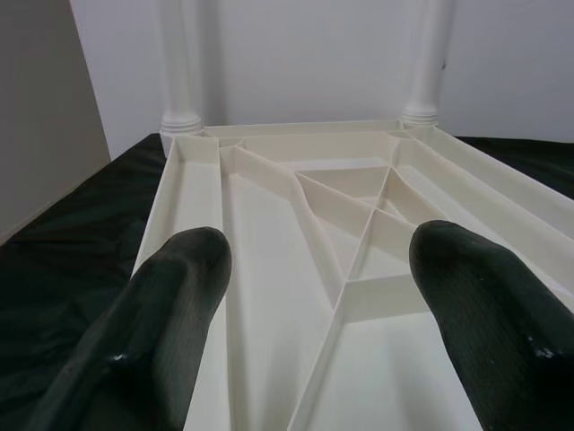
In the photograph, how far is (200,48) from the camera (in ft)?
1.57

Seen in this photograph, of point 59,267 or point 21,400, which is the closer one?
point 21,400

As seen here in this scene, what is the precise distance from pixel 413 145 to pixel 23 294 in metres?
0.40

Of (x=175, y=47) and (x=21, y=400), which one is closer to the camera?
(x=21, y=400)

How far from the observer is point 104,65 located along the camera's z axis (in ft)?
1.62

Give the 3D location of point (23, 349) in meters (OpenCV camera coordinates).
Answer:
(-0.148, 0.074, 0.199)

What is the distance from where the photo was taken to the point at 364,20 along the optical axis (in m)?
0.46

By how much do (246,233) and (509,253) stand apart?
0.21m

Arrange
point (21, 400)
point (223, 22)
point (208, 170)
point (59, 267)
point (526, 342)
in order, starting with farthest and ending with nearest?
point (223, 22) > point (208, 170) > point (59, 267) > point (21, 400) > point (526, 342)

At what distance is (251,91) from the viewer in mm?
512

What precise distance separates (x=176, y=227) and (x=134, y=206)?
90mm

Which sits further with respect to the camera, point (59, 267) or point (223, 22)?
point (223, 22)

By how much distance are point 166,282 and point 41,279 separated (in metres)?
0.23

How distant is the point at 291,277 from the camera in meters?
0.23

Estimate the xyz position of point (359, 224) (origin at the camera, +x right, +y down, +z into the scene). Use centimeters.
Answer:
(5.3, 0.6, 28.6)

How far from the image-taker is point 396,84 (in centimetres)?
49.5

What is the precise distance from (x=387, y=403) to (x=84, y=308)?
0.18 meters

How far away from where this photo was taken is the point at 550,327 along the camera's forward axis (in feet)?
0.19

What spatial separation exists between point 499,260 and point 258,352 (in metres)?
0.14

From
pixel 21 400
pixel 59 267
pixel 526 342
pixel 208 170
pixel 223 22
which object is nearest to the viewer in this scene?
pixel 526 342

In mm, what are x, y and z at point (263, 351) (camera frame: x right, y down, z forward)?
(-14, 67, 181)

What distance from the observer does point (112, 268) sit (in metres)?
0.26

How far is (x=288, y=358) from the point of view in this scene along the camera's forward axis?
0.18 metres
